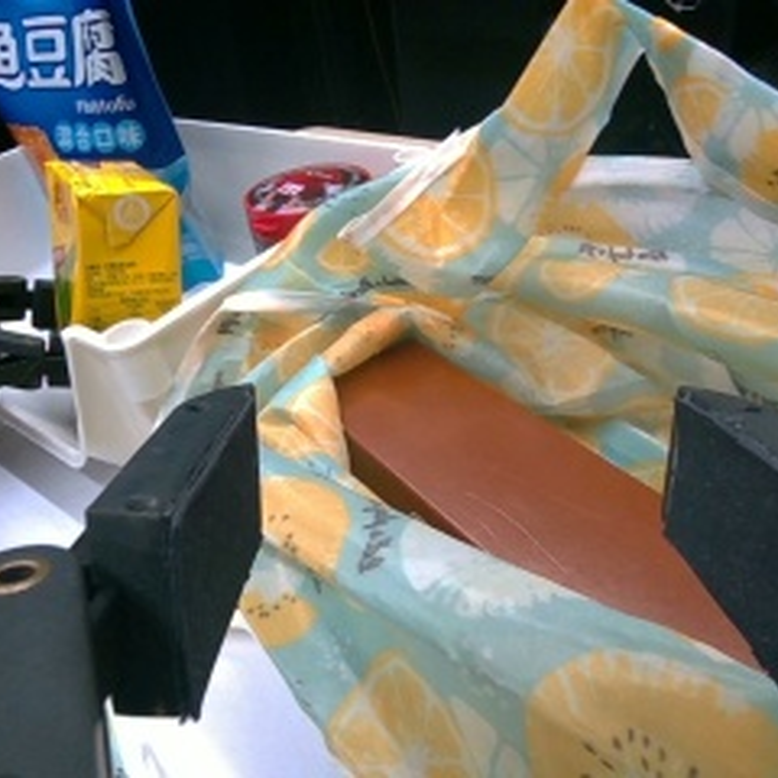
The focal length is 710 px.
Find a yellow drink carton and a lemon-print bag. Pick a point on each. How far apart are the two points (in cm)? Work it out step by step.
Yellow drink carton: at (111, 205), depth ~ 27.6 cm
Lemon-print bag: at (611, 280), depth ~ 23.6 cm
Offset in the image plane ~ 18.7 cm
Depth offset = 27.6 - 23.6 = 4.0 cm
Distance = sqrt(offset in the image plane**2 + depth offset**2) = sqrt(18.7**2 + 4.0**2) = 19.1 cm
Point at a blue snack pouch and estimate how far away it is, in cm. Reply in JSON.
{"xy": [56, 50], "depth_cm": 37.3}
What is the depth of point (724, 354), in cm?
21.3
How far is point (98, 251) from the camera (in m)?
0.281
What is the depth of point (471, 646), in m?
0.125
